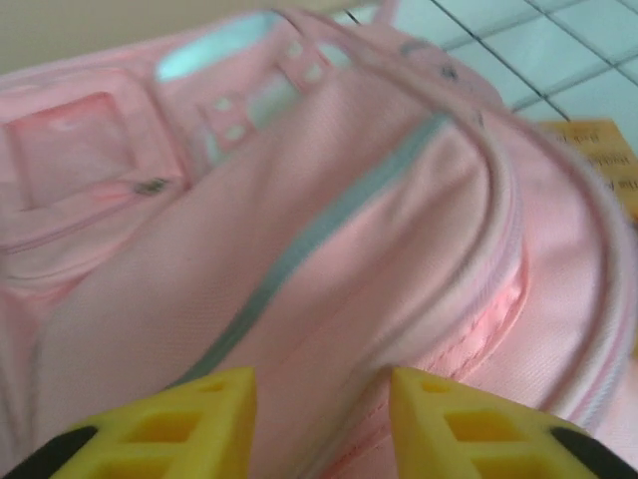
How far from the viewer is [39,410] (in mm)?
186

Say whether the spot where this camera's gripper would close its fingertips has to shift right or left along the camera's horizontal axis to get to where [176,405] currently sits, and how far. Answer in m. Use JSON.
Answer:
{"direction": "left", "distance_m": 0.027}

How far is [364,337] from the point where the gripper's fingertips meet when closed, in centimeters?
1.5

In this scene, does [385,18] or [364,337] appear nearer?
[364,337]

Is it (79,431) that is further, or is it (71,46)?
(71,46)

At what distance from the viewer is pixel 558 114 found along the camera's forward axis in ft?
1.205

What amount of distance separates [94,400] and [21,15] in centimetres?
32.1

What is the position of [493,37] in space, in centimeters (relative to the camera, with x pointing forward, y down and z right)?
(42.0, -21.9, 19.0)

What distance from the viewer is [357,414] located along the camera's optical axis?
9.0 cm

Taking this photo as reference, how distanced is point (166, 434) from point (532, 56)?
1.562 feet

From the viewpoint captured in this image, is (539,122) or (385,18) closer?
(539,122)

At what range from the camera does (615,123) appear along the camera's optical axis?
1.188ft

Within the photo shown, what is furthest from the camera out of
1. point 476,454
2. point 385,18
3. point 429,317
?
point 385,18

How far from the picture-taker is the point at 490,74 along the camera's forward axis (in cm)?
39.1

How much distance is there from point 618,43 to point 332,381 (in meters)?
0.517

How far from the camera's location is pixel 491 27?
1.405 feet

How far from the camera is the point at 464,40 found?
0.416 m

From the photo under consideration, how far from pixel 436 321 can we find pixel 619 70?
0.462 metres

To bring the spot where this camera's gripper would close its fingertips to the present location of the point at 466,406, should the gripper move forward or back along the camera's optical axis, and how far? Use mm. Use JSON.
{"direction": "back", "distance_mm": 22}

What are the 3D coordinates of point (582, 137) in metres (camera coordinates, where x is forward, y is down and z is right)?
(0.349, -0.094, 0.238)

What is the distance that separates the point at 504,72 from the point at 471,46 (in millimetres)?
48

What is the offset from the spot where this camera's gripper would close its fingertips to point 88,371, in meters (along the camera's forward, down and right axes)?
(0.099, 0.030, -0.114)

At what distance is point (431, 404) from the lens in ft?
0.236

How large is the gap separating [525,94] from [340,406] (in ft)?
1.288

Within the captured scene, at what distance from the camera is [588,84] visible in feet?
1.272

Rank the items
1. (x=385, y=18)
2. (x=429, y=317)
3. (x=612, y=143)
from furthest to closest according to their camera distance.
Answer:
(x=385, y=18) → (x=612, y=143) → (x=429, y=317)

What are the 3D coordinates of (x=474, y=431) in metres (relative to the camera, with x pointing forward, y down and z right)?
(0.072, 0.035, 0.029)
